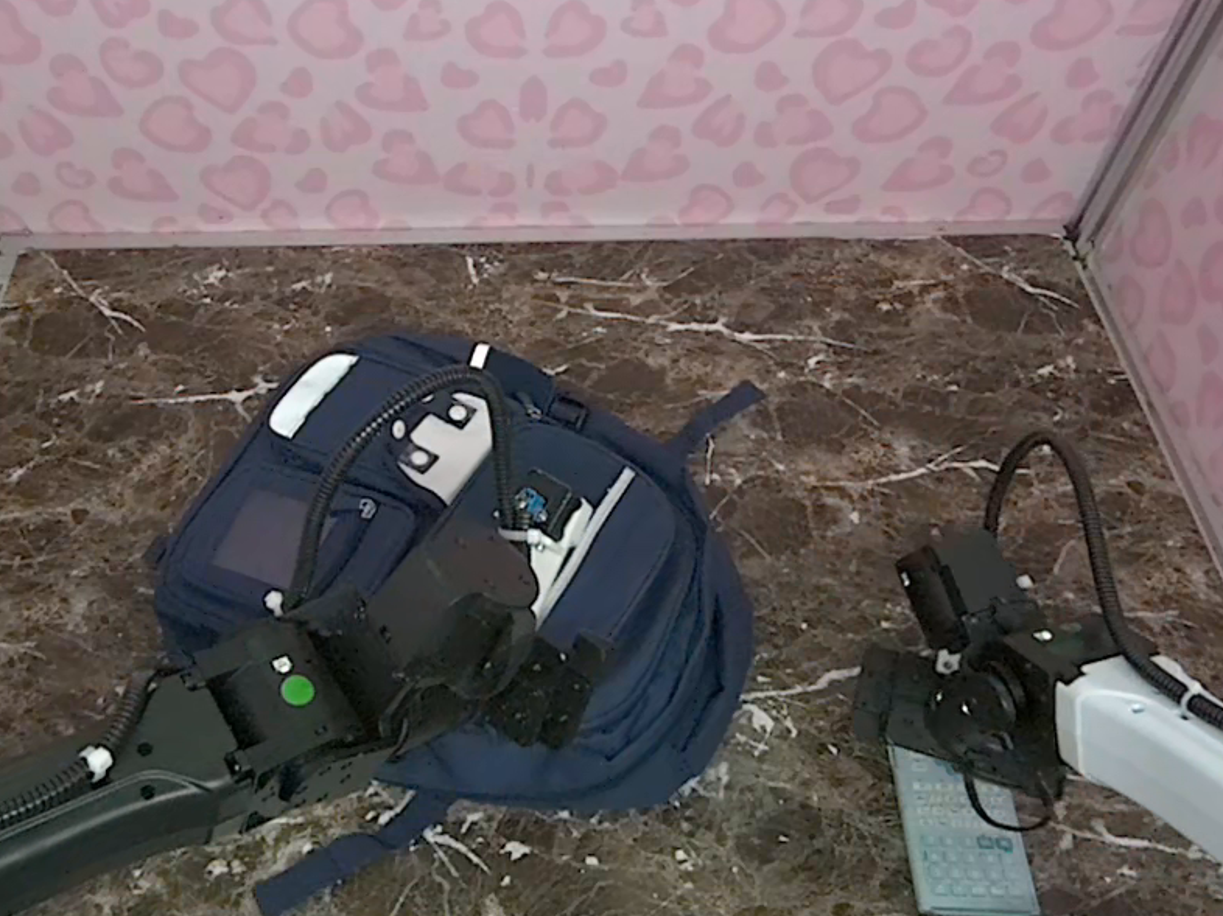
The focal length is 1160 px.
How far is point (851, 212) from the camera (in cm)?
125.8
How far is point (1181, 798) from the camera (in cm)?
54.2
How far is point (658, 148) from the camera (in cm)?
118.5
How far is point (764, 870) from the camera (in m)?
0.83
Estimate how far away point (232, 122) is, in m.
1.16
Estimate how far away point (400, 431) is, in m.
0.93
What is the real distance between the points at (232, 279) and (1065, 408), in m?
0.82
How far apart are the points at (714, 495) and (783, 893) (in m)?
0.33
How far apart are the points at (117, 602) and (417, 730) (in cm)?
47.1
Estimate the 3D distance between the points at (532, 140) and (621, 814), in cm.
63.8
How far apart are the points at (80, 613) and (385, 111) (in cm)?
54.3
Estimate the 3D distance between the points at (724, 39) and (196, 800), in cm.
84.0
